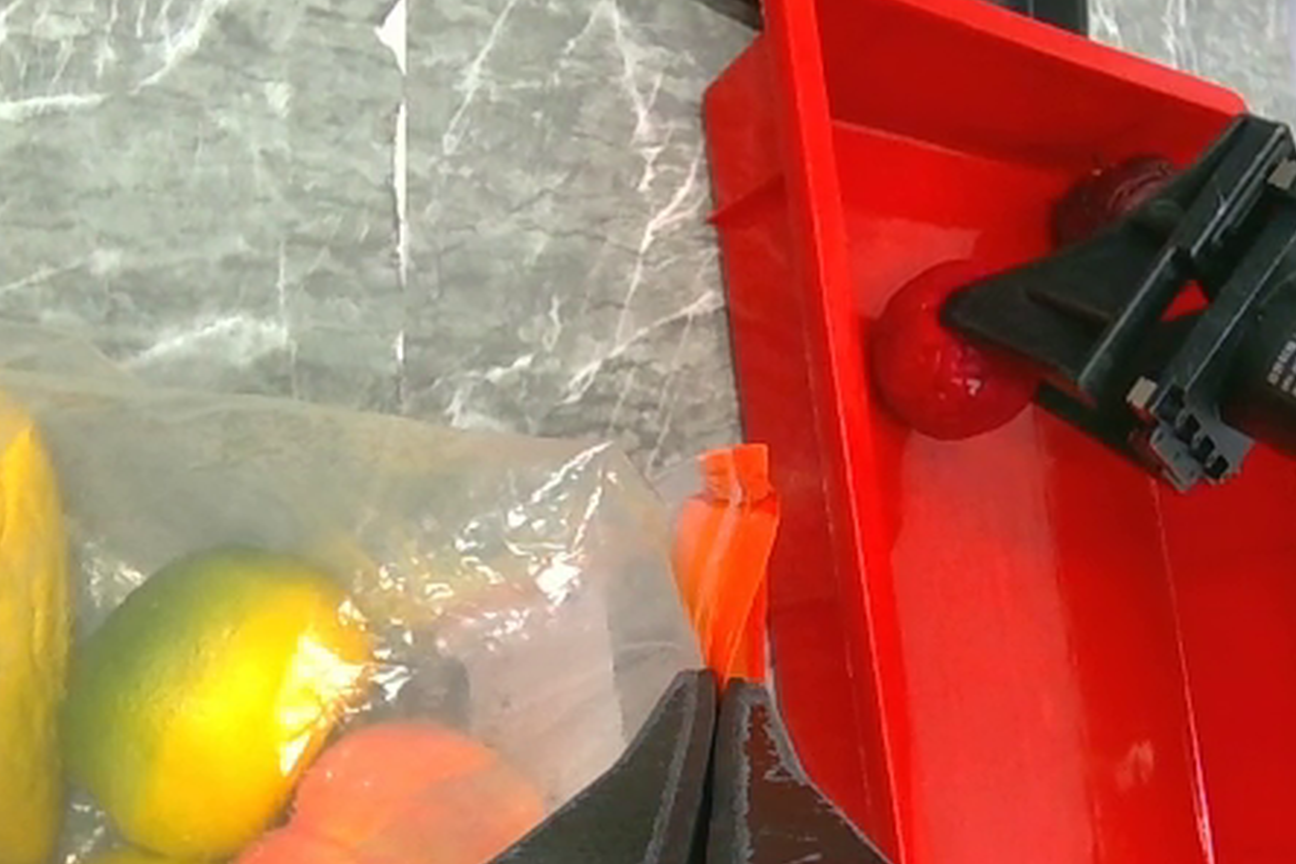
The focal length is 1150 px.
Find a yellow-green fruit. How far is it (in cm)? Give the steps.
Position in the image: (223, 675)
Edge pixels: (104, 805), (329, 580)
Size in pixels = sqrt((329 - 104)^2 + (805 - 580)^2) = 318 px
Actual size: about 7.0 cm
Depth = focal length * actual size / size in pixels = 1150 * 7.0 / 318 = 25.3 cm
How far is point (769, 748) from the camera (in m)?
0.115
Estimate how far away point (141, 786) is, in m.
0.244
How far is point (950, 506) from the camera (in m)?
0.488
